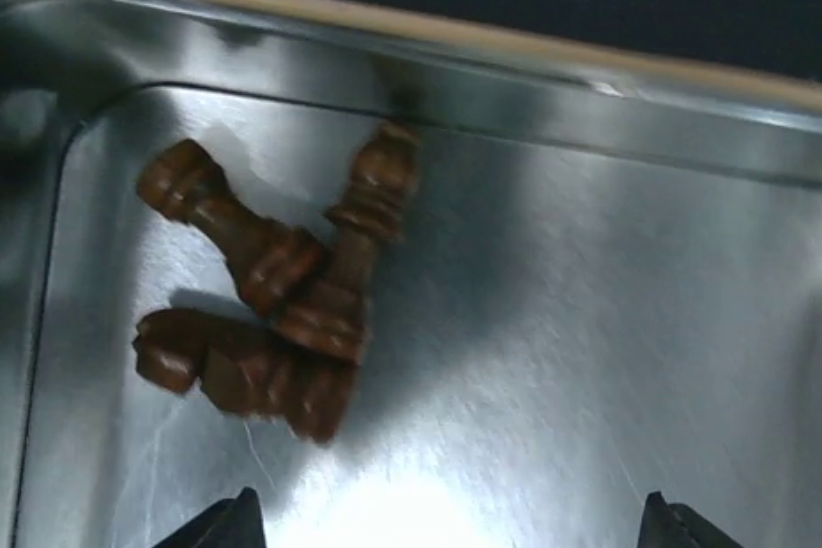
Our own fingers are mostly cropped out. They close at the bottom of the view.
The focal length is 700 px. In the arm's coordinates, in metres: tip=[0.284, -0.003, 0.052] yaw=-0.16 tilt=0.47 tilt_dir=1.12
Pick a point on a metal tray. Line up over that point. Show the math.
Metal tray: at (716, 287)
Going straight down, the gripper lands at: (425, 466)
Error right in the picture ≈ 0.060 m
Error up in the picture ≈ 0.036 m
Picture right, in the arm's axes = (cos(yaw), sin(yaw)) = (cos(-0.16), sin(-0.16)) = (0.987, -0.159)
Picture up, in the arm's axes = (-sin(yaw), cos(yaw)) = (0.159, 0.987)
Move = error right * picture right + error up * picture up = 0.060 * (0.987, -0.159) + 0.036 * (0.159, 0.987) = (0.065, 0.026) m
New position = tip + move = (0.284, -0.003) + (0.065, 0.026) = (0.349, 0.023) m
Distance to move = sqrt(0.065^2 + 0.026^2) = 0.070 m
Lined up already (within 0.02 m)? 0.070 >= 0.02, so no
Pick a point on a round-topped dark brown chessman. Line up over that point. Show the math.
Round-topped dark brown chessman: at (267, 255)
Going straight down, the gripper lands at: (425, 466)
Error right in the picture ≈ -0.029 m
Error up in the picture ≈ 0.041 m
Picture right, in the arm's axes = (cos(yaw), sin(yaw)) = (cos(-0.16), sin(-0.16)) = (0.987, -0.159)
Picture up, in the arm's axes = (-sin(yaw), cos(yaw)) = (0.159, 0.987)
Move = error right * picture right + error up * picture up = -0.029 * (0.987, -0.159) + 0.041 * (0.159, 0.987) = (-0.022, 0.045) m
New position = tip + move = (0.284, -0.003) + (-0.022, 0.045) = (0.262, 0.042) m
Distance to move = sqrt((-0.022)^2 + 0.045^2) = 0.050 m
Lined up already (within 0.02 m)? 0.050 >= 0.02, so no
